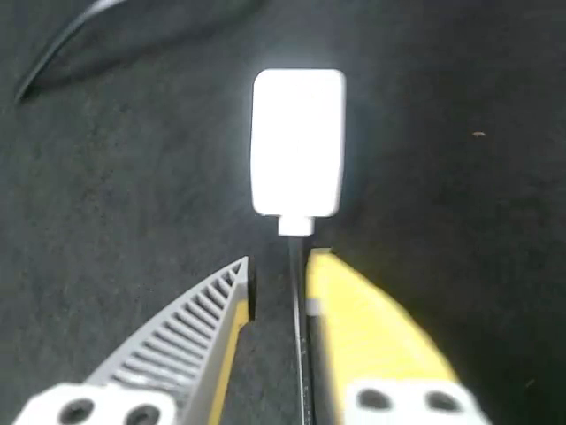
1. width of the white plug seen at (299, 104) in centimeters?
Probably around 3.1 centimeters.
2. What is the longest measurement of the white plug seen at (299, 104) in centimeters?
Maybe 5.7 centimeters.
